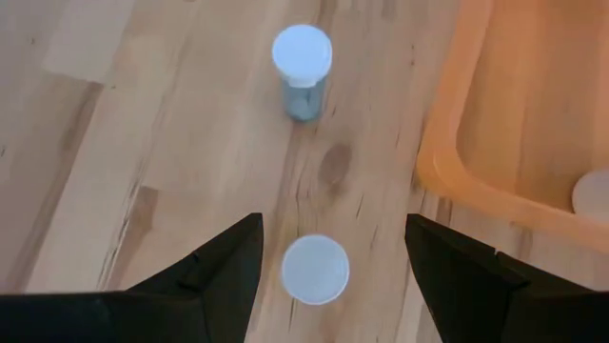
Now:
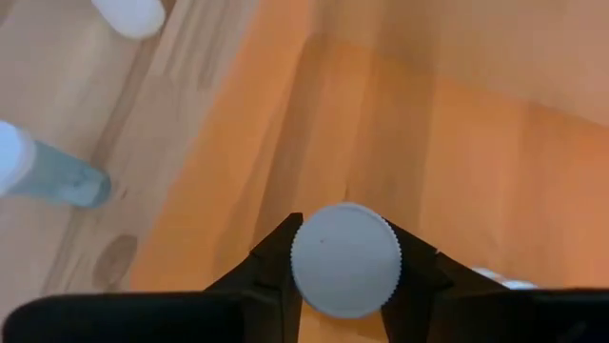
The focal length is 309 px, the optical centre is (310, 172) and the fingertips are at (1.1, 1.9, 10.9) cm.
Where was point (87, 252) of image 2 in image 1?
[310, 158]
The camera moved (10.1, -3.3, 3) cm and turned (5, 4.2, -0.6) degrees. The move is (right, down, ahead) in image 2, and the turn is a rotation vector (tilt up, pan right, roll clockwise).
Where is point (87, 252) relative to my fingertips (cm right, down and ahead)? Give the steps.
In image 1: (310, 158)
Lens distortion: small
With the camera's turn undone = (310, 158) rotated by (-5, -4.2, 0.6) degrees = (287, 185)
Disparity in x = 287 − 87 = 200 px
Pixels from centre = 287 − 310 = -23 px
Depth = (focal length × move right − pixels from centre × move ahead) ÷ disparity = (309 × 10.1 − (-23) × 3) ÷ 200 = (3120.9 − (-69)) ÷ 200 = 3189.9 ÷ 200 = 15.9 cm
Right of the camera ≈ -11.7 cm
Down from the camera ≈ 4.2 cm
Offset = (right, down, depth) − fingertips = (-11.7, 4.2, 15.9) − (1.1, 1.9, 10.9) = (-12.8, 2.3, 5.0) cm
Would closing now pinch that exact spot? no
